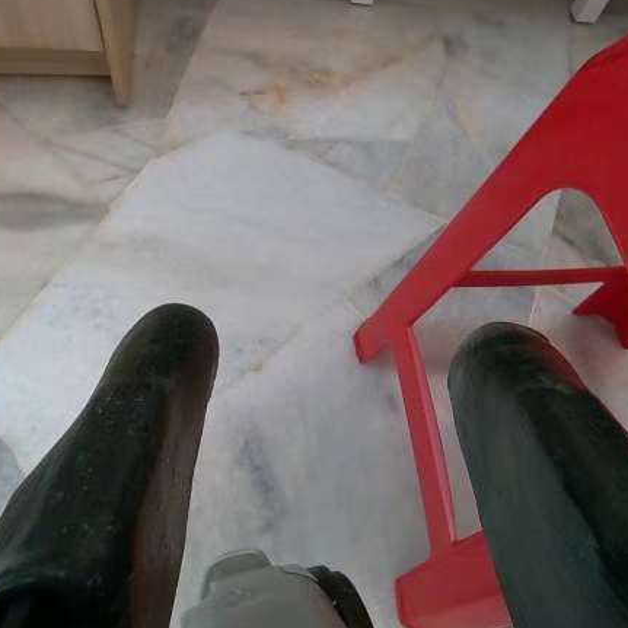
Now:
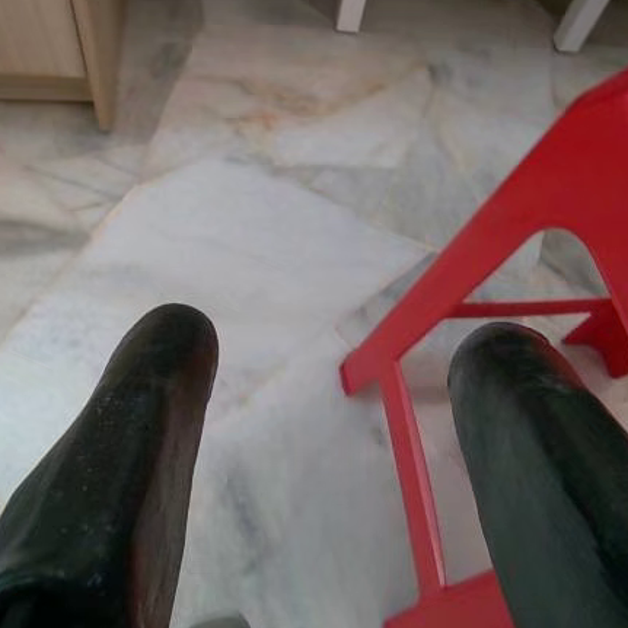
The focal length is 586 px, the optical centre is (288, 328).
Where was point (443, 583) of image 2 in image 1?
[454, 538]
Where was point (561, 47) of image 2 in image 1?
[579, 17]
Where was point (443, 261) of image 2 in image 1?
[456, 226]
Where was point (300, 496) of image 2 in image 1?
[315, 459]
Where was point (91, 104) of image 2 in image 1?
[108, 78]
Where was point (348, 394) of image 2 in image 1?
[362, 361]
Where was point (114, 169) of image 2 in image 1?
[131, 143]
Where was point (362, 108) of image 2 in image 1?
[376, 81]
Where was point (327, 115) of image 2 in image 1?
[341, 88]
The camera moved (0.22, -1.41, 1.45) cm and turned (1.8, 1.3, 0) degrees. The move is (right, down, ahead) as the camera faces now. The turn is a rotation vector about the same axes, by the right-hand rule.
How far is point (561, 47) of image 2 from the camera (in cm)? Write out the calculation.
Match in image 1: (579, 17)
Lens distortion: small
With the camera's turn undone = (579, 17) rotated by (-1.8, -1.3, 0) degrees = (558, 43)
Disparity in y = 43 - 47 = -4 px, too small to triangulate
Estimated depth ~ 102.0 cm
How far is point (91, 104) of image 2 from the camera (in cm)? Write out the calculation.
Match in image 1: (108, 78)
Lens distortion: small
With the camera's turn undone = (108, 78) rotated by (-1.8, -1.3, 0) degrees = (96, 98)
Disparity in y = 98 - 104 = -6 px, too small to triangulate
Estimated depth ~ 83.2 cm
